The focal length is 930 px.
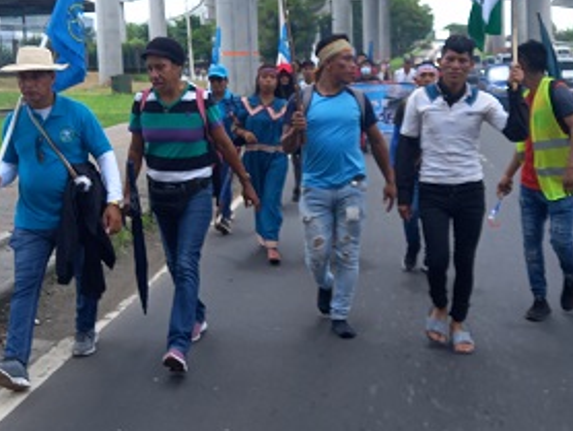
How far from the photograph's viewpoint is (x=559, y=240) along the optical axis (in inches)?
223

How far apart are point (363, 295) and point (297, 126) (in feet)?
5.63

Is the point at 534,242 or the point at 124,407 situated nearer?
the point at 124,407

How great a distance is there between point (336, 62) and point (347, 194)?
2.48 ft

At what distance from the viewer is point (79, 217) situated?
480 centimetres

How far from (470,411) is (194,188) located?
182 centimetres

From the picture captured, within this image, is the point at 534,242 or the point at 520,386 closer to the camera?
the point at 520,386

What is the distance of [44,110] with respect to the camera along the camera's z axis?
4.82 m

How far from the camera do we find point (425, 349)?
17.3ft

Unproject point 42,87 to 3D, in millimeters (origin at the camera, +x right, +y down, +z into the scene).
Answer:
(-1256, -657, 4713)

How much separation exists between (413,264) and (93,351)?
9.30 feet

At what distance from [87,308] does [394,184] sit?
75.2 inches

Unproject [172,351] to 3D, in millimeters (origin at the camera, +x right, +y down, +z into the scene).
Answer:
(-595, 702, 4874)

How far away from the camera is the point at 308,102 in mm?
5397

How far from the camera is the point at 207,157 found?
5.04 m

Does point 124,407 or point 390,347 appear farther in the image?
point 390,347

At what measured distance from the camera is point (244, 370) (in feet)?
16.4

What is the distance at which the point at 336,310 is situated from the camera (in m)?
5.52

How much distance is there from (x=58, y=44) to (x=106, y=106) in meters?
24.4

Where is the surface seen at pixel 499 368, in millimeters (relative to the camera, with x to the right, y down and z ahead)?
(1112, 791, 4927)

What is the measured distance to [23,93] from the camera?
186 inches
